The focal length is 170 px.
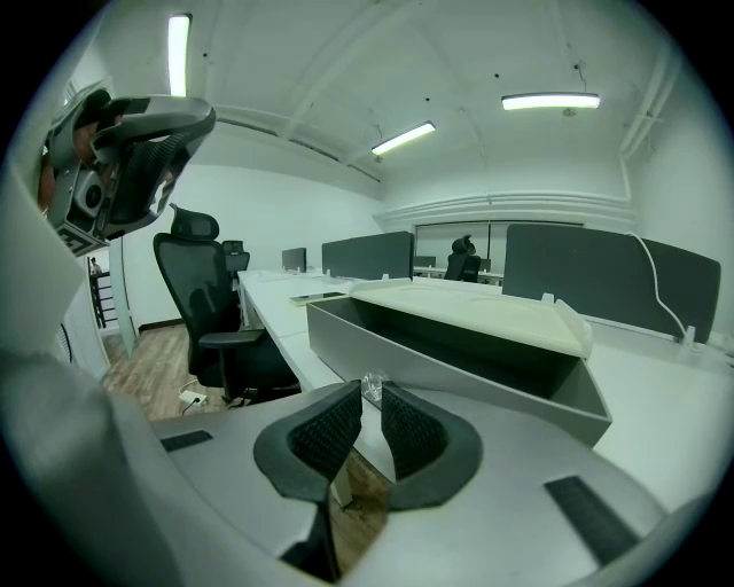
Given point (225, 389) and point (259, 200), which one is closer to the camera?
point (225, 389)

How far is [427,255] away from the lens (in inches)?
163.54

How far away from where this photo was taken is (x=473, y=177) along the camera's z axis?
2670 mm

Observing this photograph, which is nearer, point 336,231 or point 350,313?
point 350,313

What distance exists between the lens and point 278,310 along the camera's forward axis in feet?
1.25

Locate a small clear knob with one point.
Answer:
(371,388)

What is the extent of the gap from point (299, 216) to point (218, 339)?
3.18 metres

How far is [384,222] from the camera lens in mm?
4518

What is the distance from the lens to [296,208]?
294.6cm

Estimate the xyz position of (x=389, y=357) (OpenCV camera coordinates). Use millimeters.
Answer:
(13, 42, 114)

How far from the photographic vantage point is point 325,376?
0.16 meters

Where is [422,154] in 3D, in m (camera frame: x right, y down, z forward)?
(1.129, -3.068, 3.070)

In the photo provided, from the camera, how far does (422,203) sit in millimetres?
3201

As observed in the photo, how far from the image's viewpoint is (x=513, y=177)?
7.082 ft

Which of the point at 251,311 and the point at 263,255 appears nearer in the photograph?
the point at 251,311

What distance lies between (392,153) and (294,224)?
2654mm

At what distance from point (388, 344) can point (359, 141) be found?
166.46 inches

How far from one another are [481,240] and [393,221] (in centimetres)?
224.8
